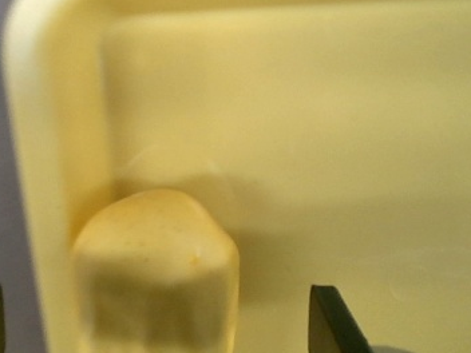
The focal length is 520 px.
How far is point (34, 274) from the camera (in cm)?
22.6
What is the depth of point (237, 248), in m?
0.206
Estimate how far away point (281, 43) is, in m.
0.185
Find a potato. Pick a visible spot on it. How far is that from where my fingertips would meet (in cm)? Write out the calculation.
Where the fingertips would meet: pixel (157, 319), depth ≈ 16.4 cm
Potato: pixel (155, 310), depth ≈ 18.0 cm
Forward = object depth - fingertip depth = 18.0 - 16.4 = 1.6 cm
Right of the fingertips ≈ -0.2 cm
Down from the fingertips ≈ 0.3 cm
Straight-line distance = sqrt(forward^2 + right^2 + down^2) = sqrt(1.6^2 + (-0.2)^2 + 0.3^2) = 1.6 cm
